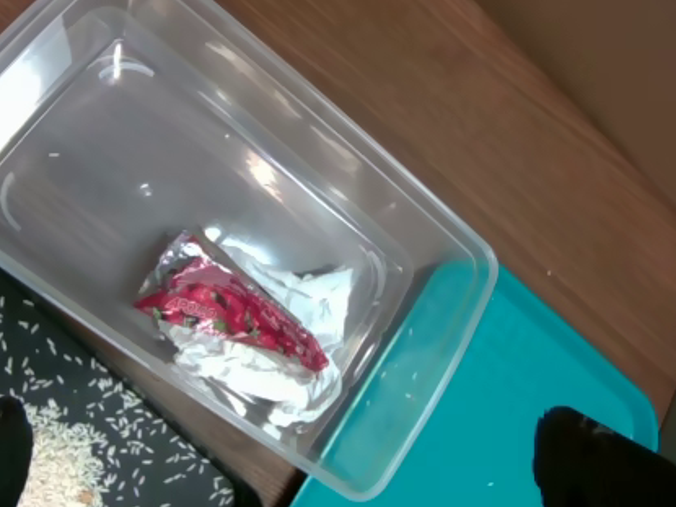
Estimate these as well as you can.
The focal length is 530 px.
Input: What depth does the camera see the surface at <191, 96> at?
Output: Roughly 0.386 m from the viewpoint.
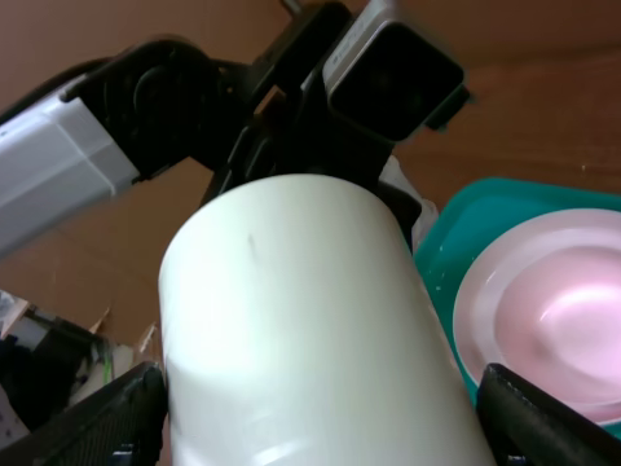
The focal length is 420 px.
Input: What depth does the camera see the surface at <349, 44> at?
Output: Roughly 0.162 m from the viewpoint.
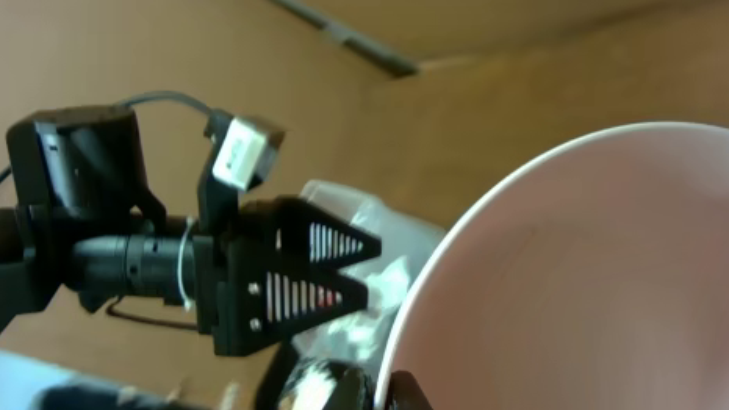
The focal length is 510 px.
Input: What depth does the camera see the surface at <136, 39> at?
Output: Roughly 0.964 m from the viewpoint.
